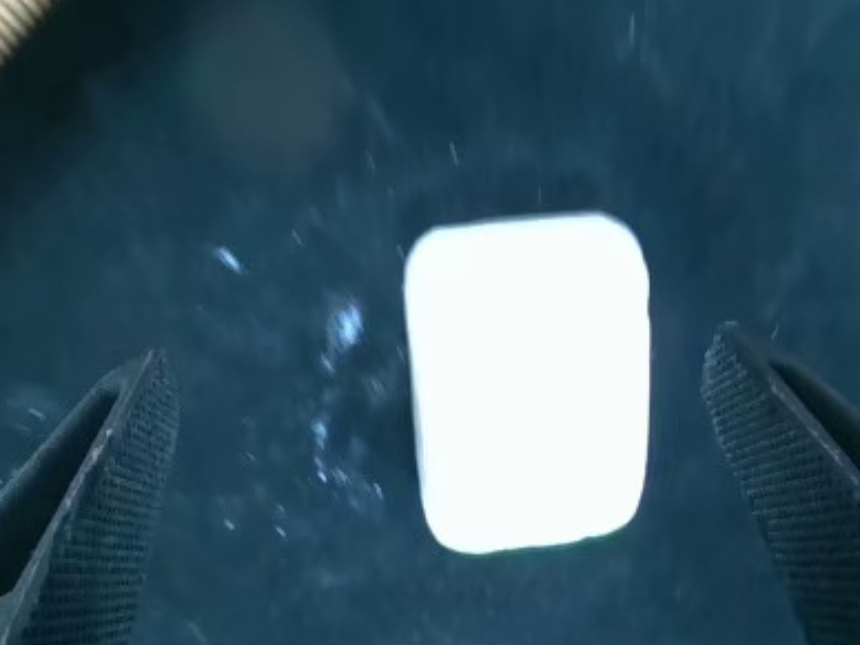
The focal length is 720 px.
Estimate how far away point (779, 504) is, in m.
0.10
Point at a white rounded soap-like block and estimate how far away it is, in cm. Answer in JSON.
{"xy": [526, 287], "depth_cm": 17.2}
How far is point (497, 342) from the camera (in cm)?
17.6
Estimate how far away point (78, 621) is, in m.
0.08
